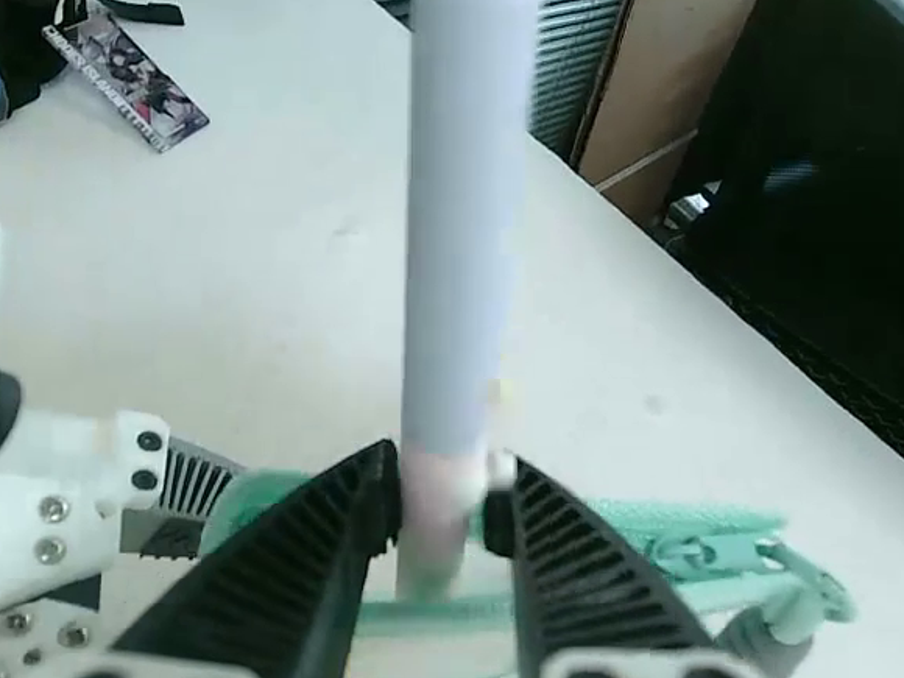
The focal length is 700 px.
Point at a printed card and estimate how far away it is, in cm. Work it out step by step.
Pixel: (127, 66)
Edge pixels: (76, 25), (183, 138)
Size in pixels = √((183 − 76)² + (138 − 25)²) = 156 px
True size ≈ 10.1 cm
Distance from the camera = focal length × true size / size in pixels = 700 × 10.1 / 156 = 45.3 cm
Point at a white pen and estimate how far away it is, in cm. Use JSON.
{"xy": [449, 245], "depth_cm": 10.1}
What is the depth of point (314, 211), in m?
0.448
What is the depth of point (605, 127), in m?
1.305
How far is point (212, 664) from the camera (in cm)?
7.6
